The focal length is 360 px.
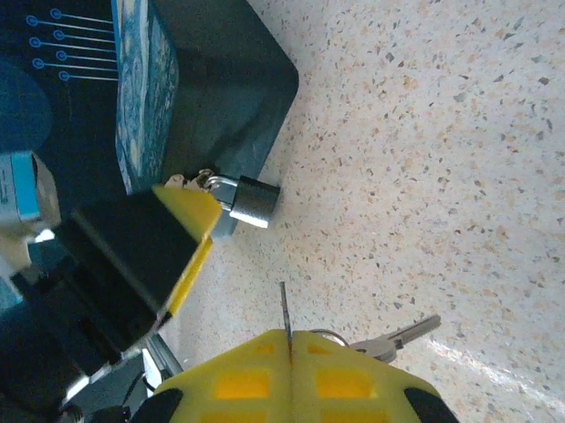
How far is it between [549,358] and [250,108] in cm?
17.8

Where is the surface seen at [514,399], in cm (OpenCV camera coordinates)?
(8.4, 6.8, 12.6)

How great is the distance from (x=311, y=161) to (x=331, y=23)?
7.4 centimetres

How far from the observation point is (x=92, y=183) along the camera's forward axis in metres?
0.74

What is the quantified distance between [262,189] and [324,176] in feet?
0.16

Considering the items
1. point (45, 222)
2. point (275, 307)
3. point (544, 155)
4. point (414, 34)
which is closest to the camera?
point (544, 155)

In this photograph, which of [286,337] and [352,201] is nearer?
[286,337]

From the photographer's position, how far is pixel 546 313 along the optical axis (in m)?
0.12

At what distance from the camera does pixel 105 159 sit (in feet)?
2.45

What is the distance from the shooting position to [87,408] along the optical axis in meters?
0.77

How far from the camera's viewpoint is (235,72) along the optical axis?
188 millimetres

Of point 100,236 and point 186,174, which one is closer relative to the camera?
point 100,236

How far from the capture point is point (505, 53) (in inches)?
4.64

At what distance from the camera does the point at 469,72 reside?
12.8 cm

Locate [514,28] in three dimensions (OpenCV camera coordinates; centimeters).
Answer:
(7.5, -5.9, 11.5)

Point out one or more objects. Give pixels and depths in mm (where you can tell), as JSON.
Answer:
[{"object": "padlock", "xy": [251, 202], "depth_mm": 234}, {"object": "worktop", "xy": [432, 131], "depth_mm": 144}, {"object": "key", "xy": [284, 309]}]

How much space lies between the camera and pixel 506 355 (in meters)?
0.13

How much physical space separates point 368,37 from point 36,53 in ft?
2.41
